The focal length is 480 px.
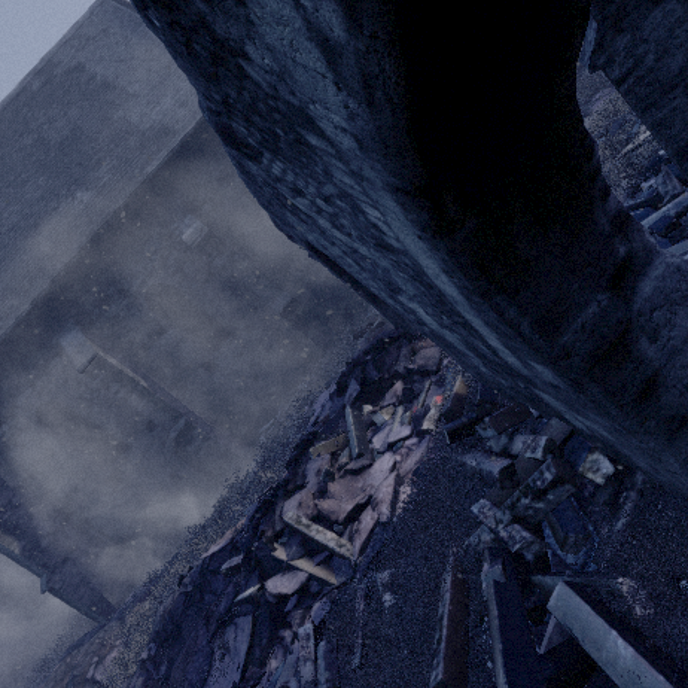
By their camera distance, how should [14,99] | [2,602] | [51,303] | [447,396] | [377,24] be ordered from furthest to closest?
[2,602]
[14,99]
[51,303]
[447,396]
[377,24]

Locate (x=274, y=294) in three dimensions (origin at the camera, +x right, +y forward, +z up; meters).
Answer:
(-1.90, 13.30, 1.43)

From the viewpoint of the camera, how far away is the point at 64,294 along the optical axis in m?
13.4

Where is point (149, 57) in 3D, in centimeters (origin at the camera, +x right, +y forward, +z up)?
(-604, 1461, 898)

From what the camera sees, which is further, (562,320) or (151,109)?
(151,109)

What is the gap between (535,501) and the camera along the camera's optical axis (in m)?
3.73

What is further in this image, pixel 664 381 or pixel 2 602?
pixel 2 602

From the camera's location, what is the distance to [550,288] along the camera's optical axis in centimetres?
224

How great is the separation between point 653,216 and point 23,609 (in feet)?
88.6

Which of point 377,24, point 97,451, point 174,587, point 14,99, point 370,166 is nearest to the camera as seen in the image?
point 377,24

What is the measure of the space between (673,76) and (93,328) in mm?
13954

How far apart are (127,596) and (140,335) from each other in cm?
724

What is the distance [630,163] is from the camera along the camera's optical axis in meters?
6.68

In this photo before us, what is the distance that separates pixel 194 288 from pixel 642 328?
13.1m

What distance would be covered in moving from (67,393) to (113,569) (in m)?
5.12

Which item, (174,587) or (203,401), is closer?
(174,587)

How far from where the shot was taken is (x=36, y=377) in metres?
13.5

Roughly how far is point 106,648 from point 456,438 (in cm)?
1037

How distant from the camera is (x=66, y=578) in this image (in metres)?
13.3

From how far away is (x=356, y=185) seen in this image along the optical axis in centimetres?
217

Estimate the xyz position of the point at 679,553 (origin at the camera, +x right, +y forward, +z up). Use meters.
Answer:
(2.08, 2.94, -1.28)

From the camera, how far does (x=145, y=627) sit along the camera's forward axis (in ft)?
34.6

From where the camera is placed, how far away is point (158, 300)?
14.2 m
